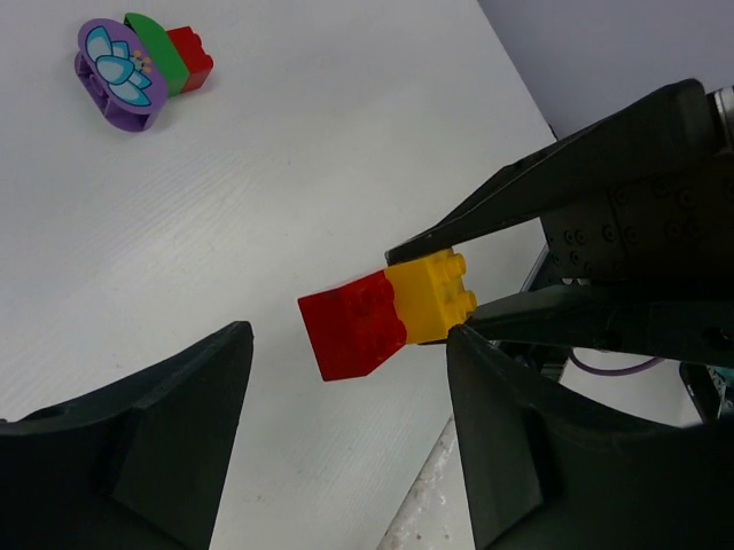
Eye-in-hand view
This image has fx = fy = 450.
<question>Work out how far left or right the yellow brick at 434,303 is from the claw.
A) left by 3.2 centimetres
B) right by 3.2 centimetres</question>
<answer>B</answer>
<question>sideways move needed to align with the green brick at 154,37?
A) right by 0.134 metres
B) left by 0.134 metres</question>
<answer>B</answer>
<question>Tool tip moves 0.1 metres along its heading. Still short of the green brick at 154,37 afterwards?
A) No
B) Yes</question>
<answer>B</answer>
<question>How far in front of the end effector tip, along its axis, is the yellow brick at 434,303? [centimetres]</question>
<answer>1.8 centimetres</answer>
